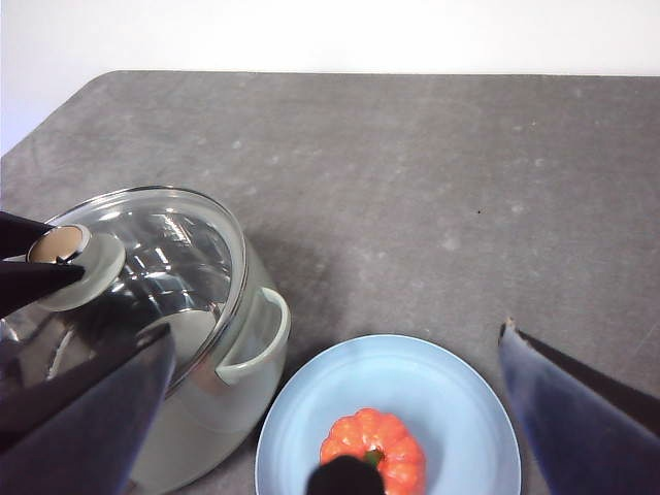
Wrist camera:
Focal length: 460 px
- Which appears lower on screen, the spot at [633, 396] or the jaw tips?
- the spot at [633, 396]
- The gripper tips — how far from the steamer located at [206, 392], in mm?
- 217 mm
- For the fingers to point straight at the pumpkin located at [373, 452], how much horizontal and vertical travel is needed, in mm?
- 25 mm right, 177 mm down
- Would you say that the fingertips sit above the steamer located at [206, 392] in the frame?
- yes
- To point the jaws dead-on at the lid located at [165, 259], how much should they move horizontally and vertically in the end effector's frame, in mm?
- 167 mm left, 103 mm down
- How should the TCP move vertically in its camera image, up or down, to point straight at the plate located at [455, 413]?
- down
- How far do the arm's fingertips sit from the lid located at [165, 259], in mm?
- 360 mm
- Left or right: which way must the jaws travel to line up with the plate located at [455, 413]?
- right
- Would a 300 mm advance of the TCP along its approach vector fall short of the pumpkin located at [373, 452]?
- no
